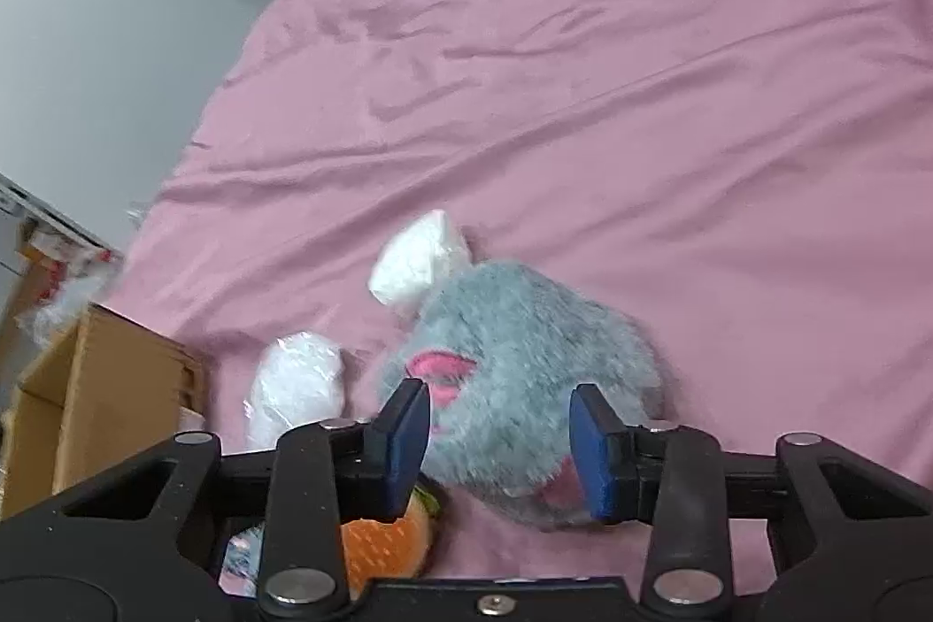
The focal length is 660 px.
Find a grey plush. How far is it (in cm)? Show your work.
Pixel: (533, 338)
Opposite edges: (455, 485), (583, 298)
Size in the image = sqrt((583 - 455)**2 + (485 - 298)**2) = 227 px
Real size ~ 6.9 cm
Depth = focal length * real size / size in the image = 660 * 6.9 / 227 = 20.1 cm
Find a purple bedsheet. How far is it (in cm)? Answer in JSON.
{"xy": [838, 106], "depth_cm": 23.1}
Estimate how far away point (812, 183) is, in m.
0.226
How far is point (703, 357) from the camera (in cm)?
21.9
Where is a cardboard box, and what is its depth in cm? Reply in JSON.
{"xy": [111, 389], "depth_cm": 32.2}
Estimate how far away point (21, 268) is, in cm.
207.2
